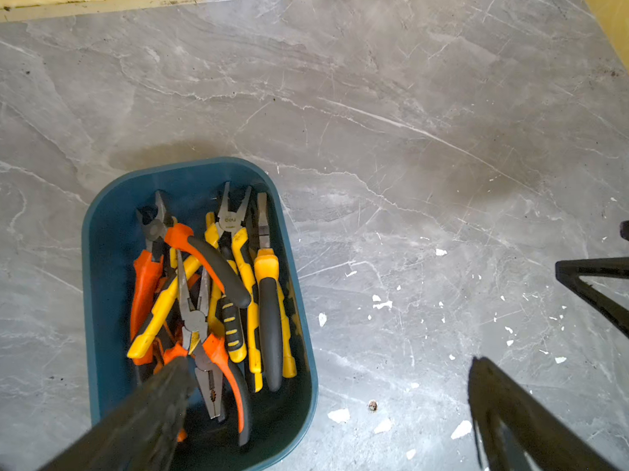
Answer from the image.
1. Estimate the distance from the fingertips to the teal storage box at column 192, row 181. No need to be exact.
About 10 in from the teal storage box at column 192, row 181.
